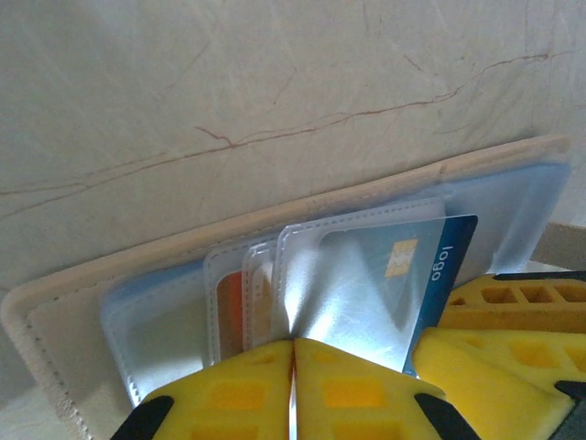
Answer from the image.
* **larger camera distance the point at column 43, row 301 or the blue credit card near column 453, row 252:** the blue credit card near column 453, row 252
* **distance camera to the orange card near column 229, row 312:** 8.4 centimetres
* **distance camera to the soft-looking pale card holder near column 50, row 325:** 6.6 centimetres
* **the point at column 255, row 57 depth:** 6.1 centimetres
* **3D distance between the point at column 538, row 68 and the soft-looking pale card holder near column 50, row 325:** 13.7 centimetres
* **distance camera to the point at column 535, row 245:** 14.6 centimetres
